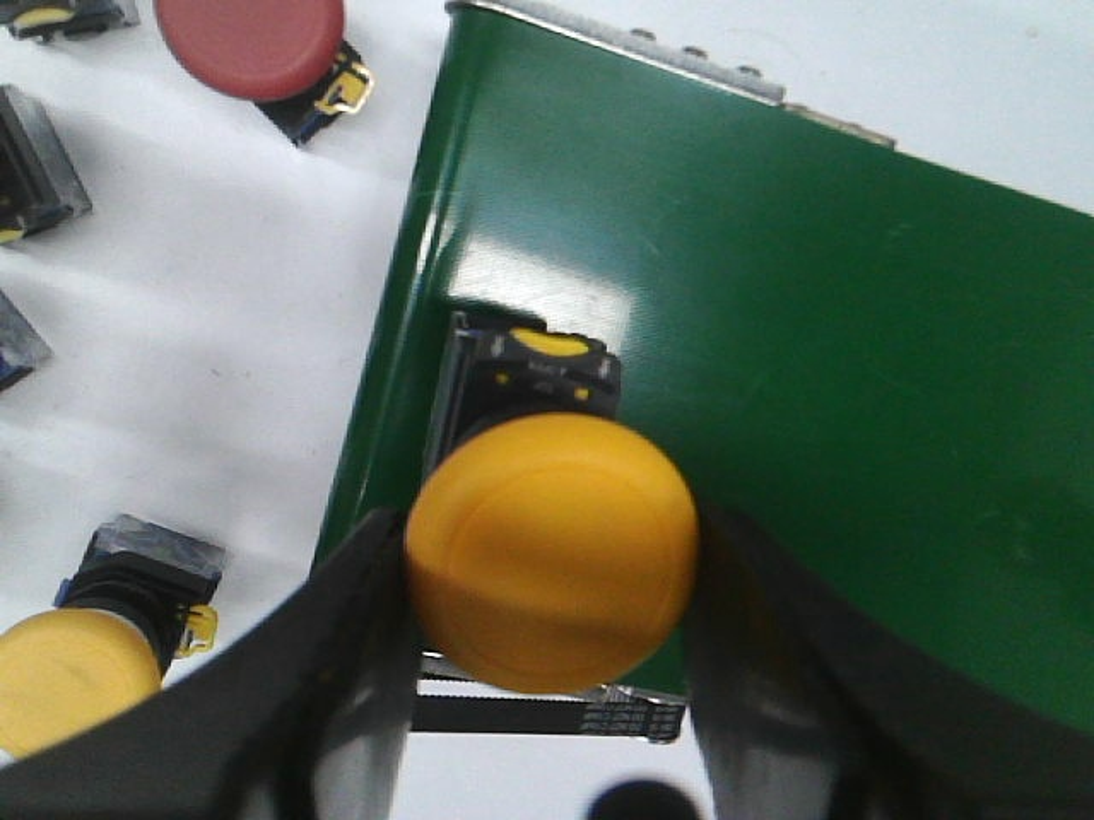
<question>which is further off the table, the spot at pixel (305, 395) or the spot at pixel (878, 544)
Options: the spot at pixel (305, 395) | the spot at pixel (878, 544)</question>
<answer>the spot at pixel (878, 544)</answer>
